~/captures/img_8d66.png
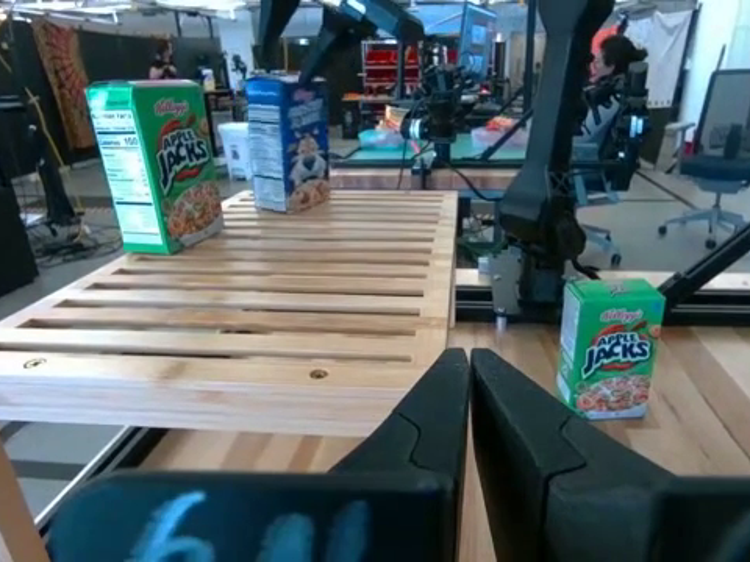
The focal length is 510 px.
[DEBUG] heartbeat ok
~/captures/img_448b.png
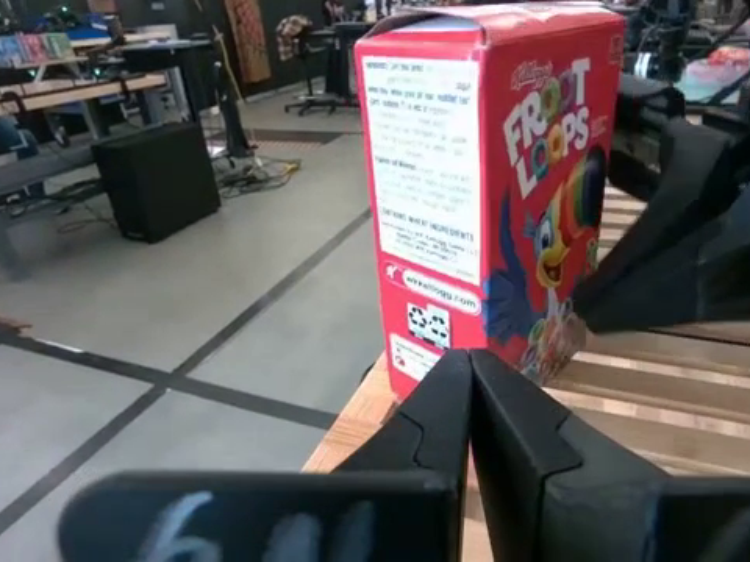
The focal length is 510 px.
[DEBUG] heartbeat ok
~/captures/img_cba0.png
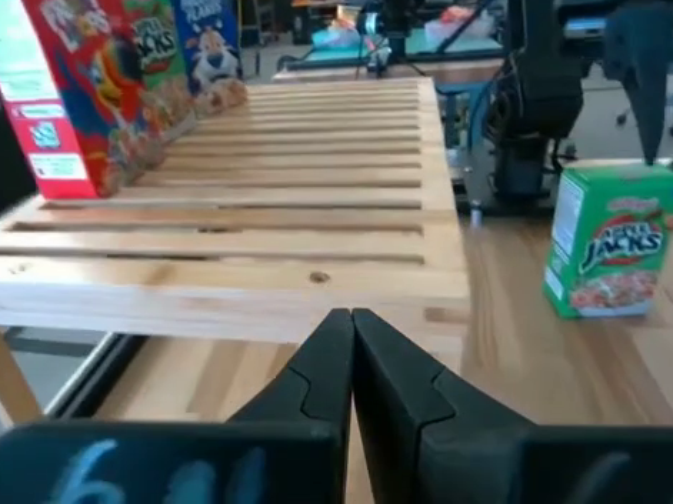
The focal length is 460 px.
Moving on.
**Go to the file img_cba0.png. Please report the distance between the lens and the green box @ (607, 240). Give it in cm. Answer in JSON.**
{"answer_cm": 35.6}

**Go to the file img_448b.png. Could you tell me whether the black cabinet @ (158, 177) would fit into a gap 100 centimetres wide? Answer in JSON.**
{"answer": true}

